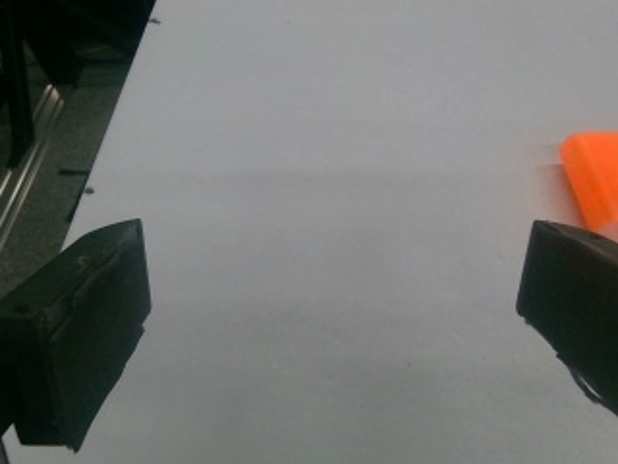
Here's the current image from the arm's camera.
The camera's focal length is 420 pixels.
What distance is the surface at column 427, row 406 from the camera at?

12.3 cm

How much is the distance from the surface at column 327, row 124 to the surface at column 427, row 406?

12.1 cm

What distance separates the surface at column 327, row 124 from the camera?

18.8 cm

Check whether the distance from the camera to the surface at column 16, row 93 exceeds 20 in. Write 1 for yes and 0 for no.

1

